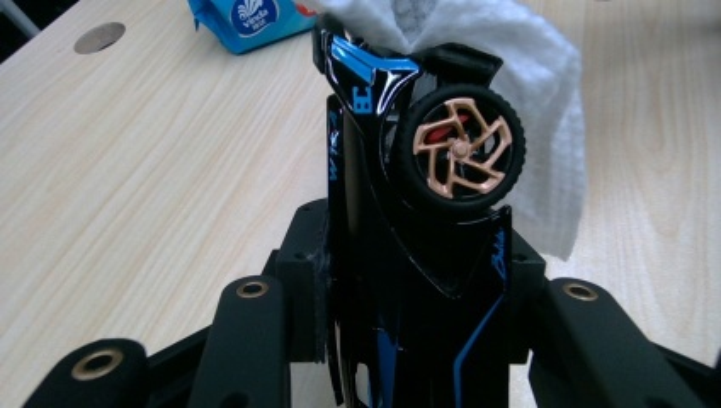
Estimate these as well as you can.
Estimate the extra distance from the camera to pixel [590, 58] compared with pixel [295, 267].
Options: 10.6 cm | 16.0 cm | 36.3 cm | 24.1 cm
Answer: 16.0 cm
How much distance separates the camera from pixel [493, 192]?
Options: 7.2 cm | 14.4 cm | 57.3 cm | 28.7 cm
Answer: 7.2 cm
More than 39 cm between the camera and pixel [175, 160]?
Options: No | Yes
Answer: No
Estimate depth: pixel [408, 211].
Options: 10.8 cm | 5.3 cm | 7.6 cm
Answer: 7.6 cm
